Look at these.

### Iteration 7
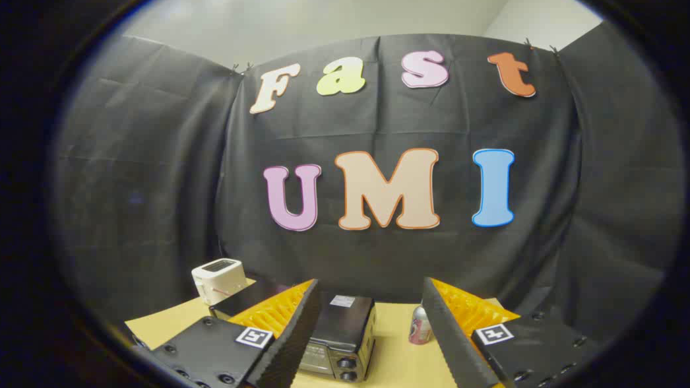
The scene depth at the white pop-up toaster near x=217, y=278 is 61 centimeters.
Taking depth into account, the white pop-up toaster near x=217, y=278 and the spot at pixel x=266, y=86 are 102 centimeters apart.
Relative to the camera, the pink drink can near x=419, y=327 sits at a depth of 42 centimeters.

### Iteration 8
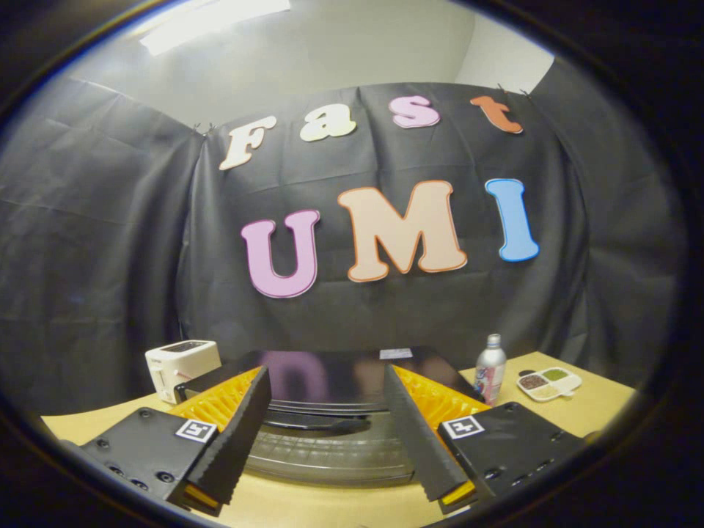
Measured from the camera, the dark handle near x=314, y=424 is 16 centimeters away.

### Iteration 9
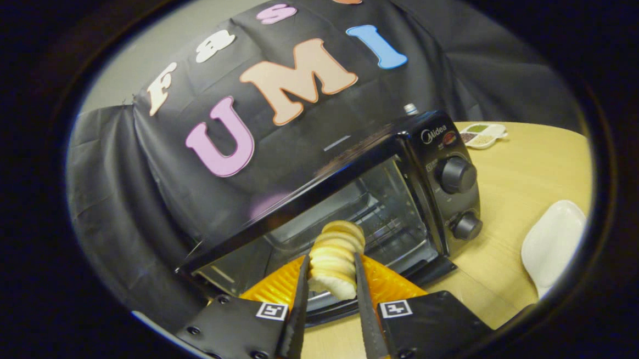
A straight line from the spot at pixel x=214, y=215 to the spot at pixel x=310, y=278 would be 75 centimeters long.
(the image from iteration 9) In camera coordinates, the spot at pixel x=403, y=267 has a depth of 18 centimeters.
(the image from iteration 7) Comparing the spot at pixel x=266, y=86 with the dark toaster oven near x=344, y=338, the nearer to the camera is the dark toaster oven near x=344, y=338.
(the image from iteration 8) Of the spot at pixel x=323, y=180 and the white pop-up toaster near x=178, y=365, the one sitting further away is the spot at pixel x=323, y=180.
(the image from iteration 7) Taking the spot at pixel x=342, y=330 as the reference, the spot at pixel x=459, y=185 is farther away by 30 centimeters.
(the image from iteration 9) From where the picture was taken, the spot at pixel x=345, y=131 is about 58 centimeters away.
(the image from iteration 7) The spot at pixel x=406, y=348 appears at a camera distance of 43 centimeters.
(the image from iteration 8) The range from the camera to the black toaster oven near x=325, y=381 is 25 centimeters.
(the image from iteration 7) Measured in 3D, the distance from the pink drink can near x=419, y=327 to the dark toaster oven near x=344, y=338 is 25 centimeters.
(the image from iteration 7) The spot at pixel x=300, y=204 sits 83 centimeters from the camera.
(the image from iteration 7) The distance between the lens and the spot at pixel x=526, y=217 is 53 centimeters.
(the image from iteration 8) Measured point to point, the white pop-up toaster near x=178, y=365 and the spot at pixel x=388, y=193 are 77 centimeters apart.
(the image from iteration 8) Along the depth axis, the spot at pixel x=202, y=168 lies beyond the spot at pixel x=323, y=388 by 65 centimeters.
